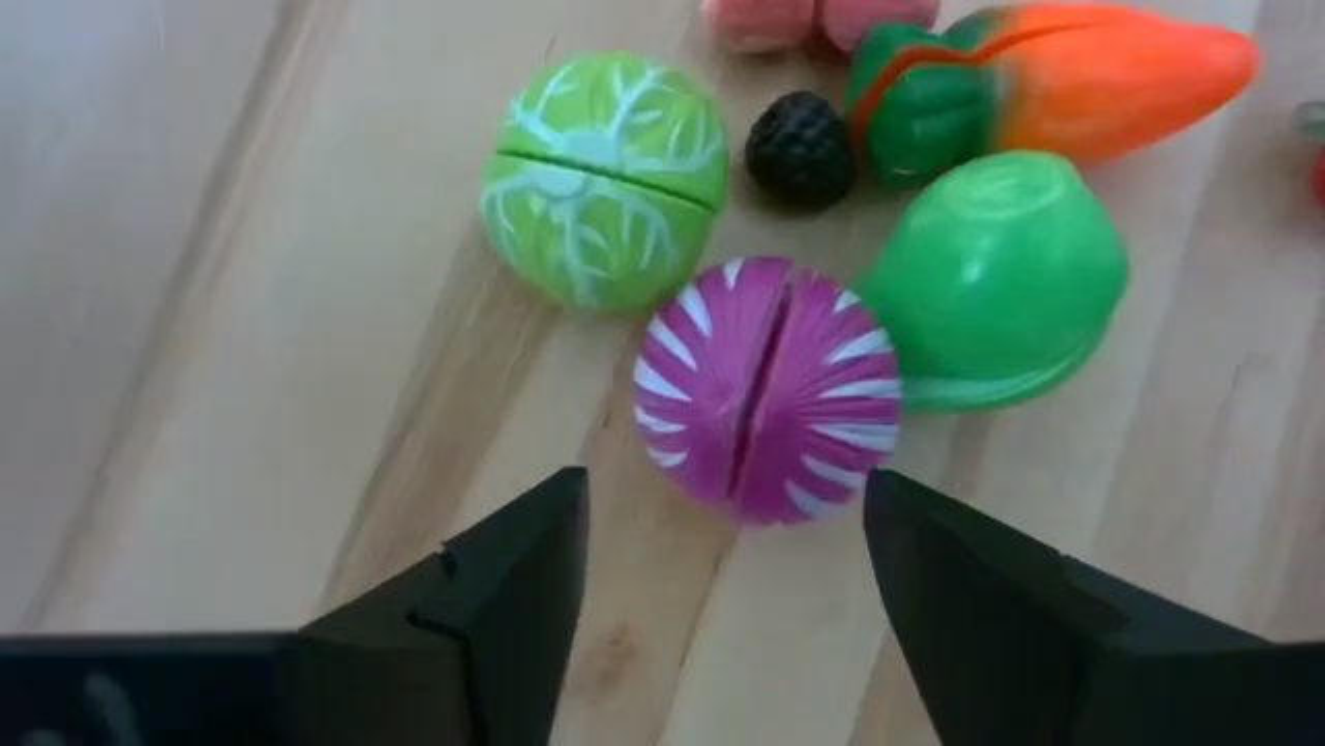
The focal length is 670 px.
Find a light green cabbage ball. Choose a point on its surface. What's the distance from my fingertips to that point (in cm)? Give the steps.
Where the fingertips would meet: pixel (730, 497), depth ≈ 11.0 cm
Light green cabbage ball: pixel (601, 181), depth ≈ 12.1 cm
Ahead = object depth - fingertip depth = 12.1 - 11.0 = 1.1 cm
Right of the fingertips ≈ -2.2 cm
Down from the fingertips ≈ -5.5 cm
Distance = √(ahead² + right² + down²) = √(1.1² + (-2.2)² + (-5.5)²) = 6.0 cm
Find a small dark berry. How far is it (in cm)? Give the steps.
Pixel: (800, 150)
Edge pixels: (768, 108), (836, 202)
Apparent span = √((836 - 768)² + (202 - 108)²) = 116 px
Real span ≈ 2.7 cm
Depth = focal length × real span / apparent span = 670 × 2.7 / 116 = 15.6 cm
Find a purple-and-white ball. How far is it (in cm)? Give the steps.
Pixel: (769, 388)
Edge pixels: (683, 487), (850, 292)
Apparent span = √((850 - 683)² + (487 - 292)²) = 257 px
Real span ≈ 5.0 cm
Depth = focal length × real span / apparent span = 670 × 5.0 / 257 = 13.0 cm
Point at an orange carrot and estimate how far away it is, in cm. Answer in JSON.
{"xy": [1079, 81], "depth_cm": 14.1}
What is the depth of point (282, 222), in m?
0.15
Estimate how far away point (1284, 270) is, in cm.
18.5
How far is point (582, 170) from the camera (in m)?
0.12
